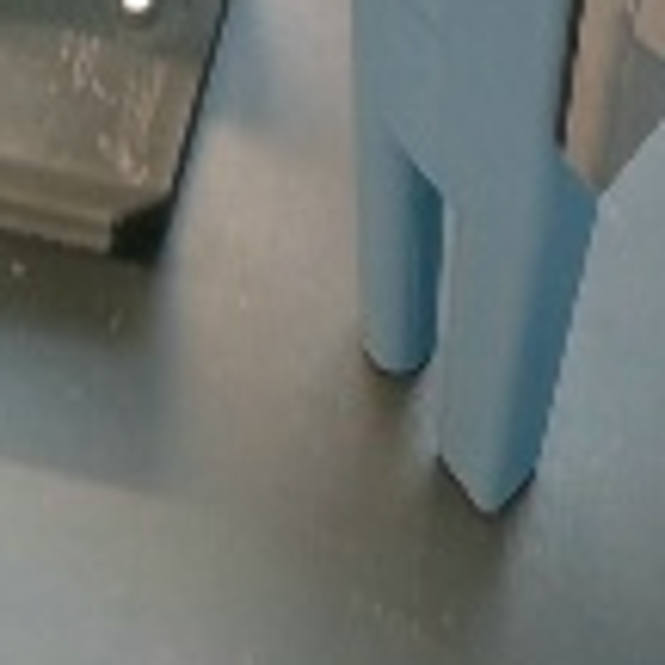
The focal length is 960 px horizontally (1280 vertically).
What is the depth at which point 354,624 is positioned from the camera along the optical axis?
0.221 meters

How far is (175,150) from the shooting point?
10.17 inches

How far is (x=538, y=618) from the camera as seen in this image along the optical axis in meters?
0.221

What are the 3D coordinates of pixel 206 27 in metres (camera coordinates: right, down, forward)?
(-0.036, -0.066, 0.274)

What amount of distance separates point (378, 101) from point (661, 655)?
0.116 meters

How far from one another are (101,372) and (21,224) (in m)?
0.038

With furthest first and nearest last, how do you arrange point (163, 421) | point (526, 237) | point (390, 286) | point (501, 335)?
point (163, 421) → point (390, 286) → point (501, 335) → point (526, 237)

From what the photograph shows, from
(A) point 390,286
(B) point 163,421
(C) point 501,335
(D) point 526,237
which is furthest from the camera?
(B) point 163,421

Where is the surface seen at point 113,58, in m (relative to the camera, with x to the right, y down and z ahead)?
(-0.061, -0.058, 0.269)

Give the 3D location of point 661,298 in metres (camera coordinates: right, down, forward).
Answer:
(0.087, -0.007, 0.249)

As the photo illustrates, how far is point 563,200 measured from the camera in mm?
151

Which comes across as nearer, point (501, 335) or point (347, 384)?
point (501, 335)

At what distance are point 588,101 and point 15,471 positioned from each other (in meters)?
0.159

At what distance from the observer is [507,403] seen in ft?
0.636

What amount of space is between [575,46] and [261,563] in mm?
130

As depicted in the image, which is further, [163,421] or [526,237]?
[163,421]

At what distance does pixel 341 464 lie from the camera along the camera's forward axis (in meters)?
0.234

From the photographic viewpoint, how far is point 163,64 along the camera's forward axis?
0.268m

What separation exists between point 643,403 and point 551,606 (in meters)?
0.046

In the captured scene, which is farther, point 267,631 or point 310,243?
point 310,243

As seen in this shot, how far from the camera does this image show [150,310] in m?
0.249

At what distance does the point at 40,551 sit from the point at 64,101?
0.091 m

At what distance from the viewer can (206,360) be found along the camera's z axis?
9.61 inches
